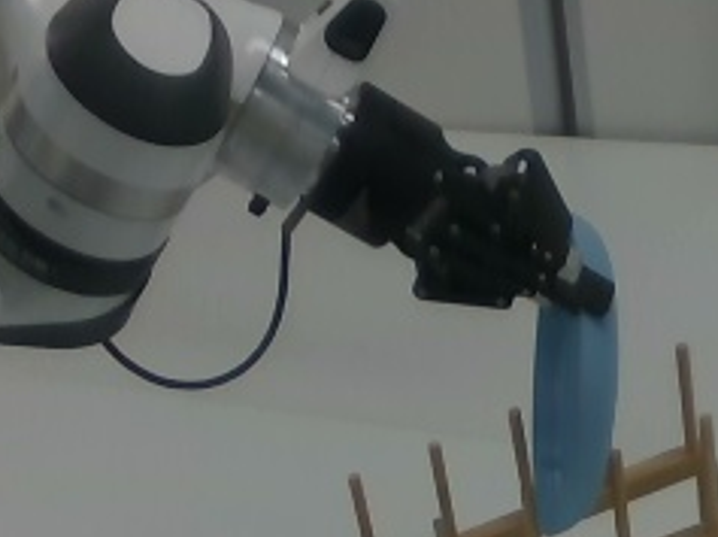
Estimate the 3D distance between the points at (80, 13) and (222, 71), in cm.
7.0
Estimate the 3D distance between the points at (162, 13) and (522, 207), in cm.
21.3
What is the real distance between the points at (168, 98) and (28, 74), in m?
0.07
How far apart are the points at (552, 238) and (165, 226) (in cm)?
21.0
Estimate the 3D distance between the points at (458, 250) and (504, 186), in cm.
5.2
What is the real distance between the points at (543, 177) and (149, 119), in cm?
22.7
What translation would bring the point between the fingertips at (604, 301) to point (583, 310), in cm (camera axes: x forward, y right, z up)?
-0.6, -1.2, -0.6
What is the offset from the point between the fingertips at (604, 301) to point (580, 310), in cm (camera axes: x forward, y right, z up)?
-0.5, -1.4, -0.6
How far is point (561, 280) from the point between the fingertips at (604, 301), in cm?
3.4
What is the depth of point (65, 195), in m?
0.85
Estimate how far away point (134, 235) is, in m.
0.88
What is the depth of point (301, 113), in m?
0.93
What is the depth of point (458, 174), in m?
0.97
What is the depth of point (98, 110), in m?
0.83
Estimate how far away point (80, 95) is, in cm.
82.6
